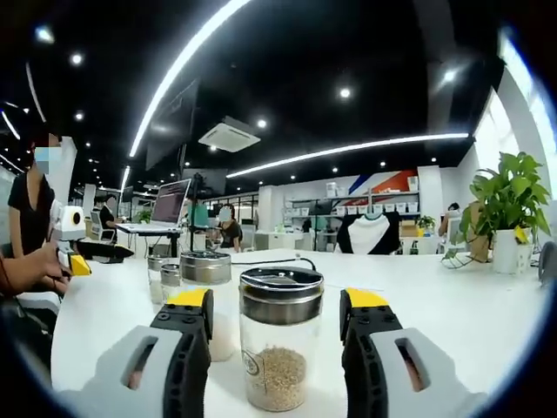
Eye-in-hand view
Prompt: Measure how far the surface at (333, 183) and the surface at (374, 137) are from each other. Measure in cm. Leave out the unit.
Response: 200

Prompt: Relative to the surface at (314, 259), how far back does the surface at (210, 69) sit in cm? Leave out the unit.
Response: 102

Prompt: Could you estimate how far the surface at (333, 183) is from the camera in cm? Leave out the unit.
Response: 522

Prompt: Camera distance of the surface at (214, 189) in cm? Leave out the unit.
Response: 207

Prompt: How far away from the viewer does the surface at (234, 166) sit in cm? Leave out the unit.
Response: 532

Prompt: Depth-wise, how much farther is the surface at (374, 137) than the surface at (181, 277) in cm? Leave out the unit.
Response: 333

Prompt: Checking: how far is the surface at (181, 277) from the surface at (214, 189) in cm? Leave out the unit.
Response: 205

